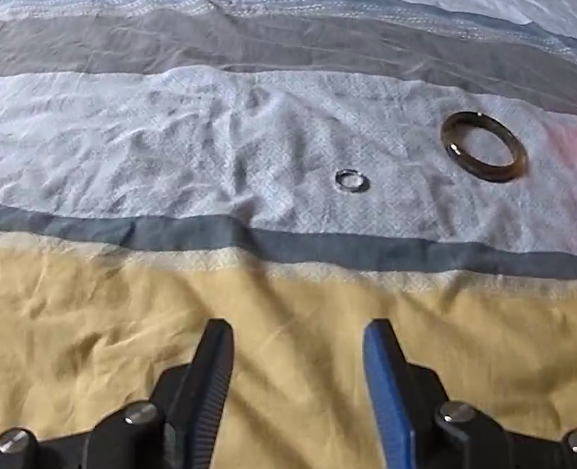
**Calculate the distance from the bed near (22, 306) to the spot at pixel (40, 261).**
34 millimeters.

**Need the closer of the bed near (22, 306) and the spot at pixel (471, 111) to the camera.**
The bed near (22, 306).

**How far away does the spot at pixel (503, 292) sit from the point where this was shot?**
250 millimeters.

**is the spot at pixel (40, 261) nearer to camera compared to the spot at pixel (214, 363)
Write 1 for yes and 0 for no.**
0

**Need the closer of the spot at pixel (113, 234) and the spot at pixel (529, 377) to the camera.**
The spot at pixel (529, 377).

